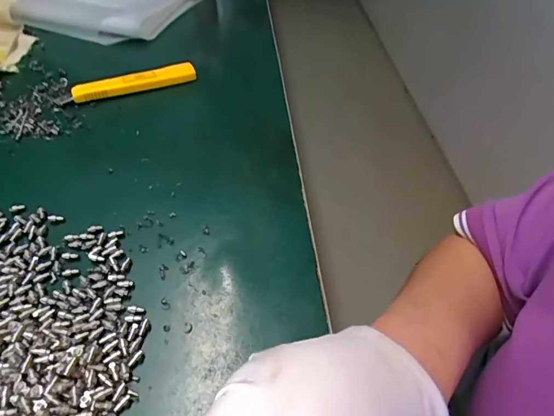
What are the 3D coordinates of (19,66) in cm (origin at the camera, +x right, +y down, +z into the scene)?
(-25.7, -14.2, 40.2)

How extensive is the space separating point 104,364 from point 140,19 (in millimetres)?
364

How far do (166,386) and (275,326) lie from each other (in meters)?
0.069

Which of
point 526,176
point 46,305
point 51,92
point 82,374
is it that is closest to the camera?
point 82,374

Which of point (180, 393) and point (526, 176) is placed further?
point (526, 176)

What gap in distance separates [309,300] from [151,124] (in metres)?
0.215

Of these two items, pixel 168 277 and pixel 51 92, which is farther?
pixel 51 92

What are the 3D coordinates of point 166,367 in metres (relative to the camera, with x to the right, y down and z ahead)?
(-0.063, 0.090, 0.227)

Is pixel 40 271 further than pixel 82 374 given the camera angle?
Yes

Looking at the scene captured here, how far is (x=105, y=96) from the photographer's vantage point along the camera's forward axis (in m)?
0.374

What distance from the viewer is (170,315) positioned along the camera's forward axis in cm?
24.5

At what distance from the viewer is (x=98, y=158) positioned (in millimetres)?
327

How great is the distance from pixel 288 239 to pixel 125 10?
330mm

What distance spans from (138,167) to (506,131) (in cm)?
40.9

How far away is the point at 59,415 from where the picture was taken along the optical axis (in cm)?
19.9

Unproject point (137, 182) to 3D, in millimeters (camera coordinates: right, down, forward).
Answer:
(-109, -20, 314)

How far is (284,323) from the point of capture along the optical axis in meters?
0.243

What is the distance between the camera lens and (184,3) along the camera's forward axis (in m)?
0.499

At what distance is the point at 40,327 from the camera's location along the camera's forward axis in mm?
233

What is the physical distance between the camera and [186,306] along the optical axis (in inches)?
9.78

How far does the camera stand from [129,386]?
0.218 meters

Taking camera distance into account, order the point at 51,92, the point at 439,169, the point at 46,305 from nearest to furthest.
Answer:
the point at 46,305 < the point at 51,92 < the point at 439,169

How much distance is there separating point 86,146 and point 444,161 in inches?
43.31
